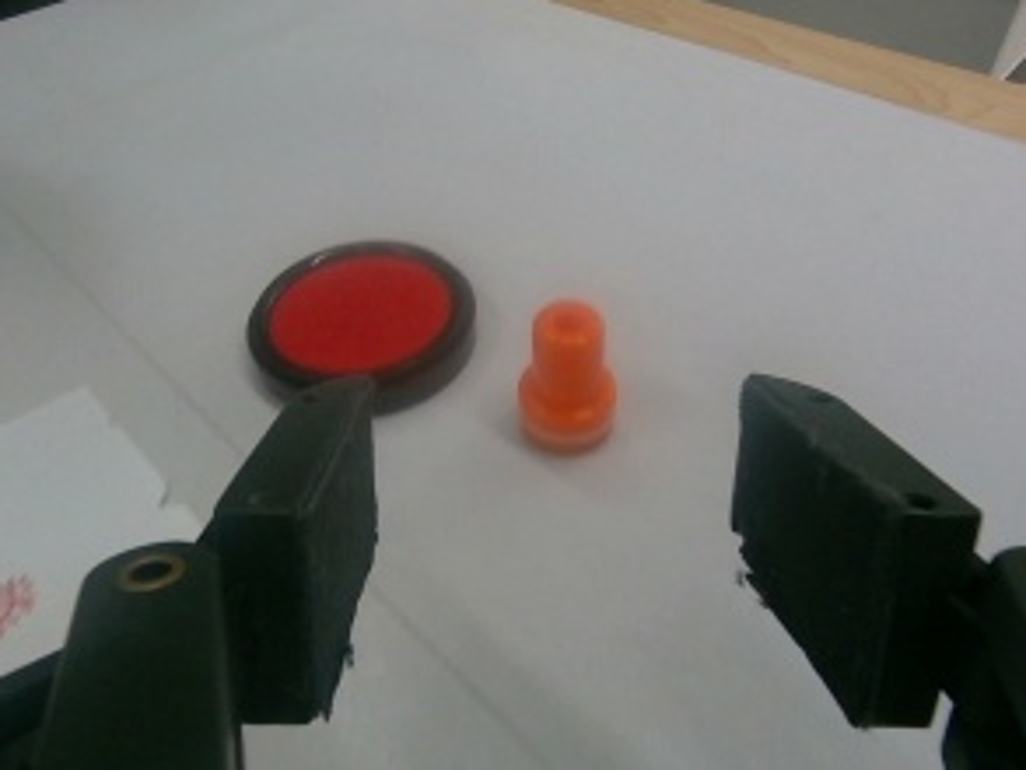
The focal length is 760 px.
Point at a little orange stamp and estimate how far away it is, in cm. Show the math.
Location: (565, 379)
Opposite edges: (567, 302), (567, 453)
Apparent span = 453 - 302 = 151 px
Real span ≈ 4.0 cm
Depth = focal length * real span / apparent span = 760 * 4.0 / 151 = 20.1 cm
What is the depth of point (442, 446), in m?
0.208
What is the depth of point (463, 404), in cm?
21.9
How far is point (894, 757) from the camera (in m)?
0.147
